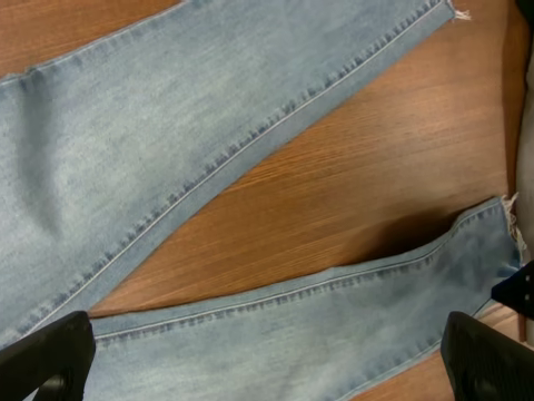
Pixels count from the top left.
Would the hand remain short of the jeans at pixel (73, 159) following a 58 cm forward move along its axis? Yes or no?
No
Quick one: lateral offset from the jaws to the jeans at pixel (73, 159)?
18 cm to the left
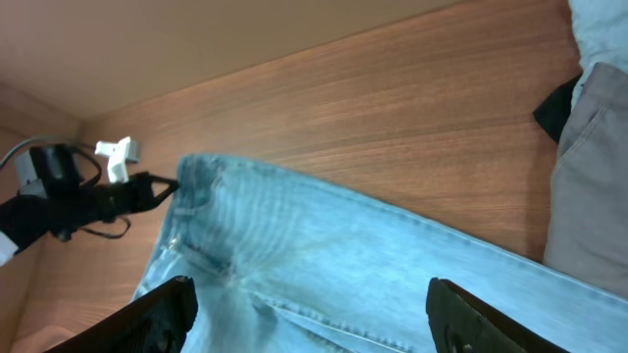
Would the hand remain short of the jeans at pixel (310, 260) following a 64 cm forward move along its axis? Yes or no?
No
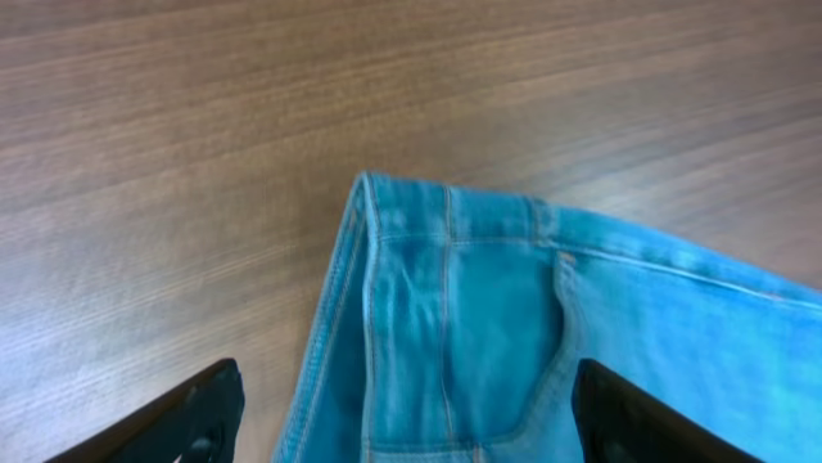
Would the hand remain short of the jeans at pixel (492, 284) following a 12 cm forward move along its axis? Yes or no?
No
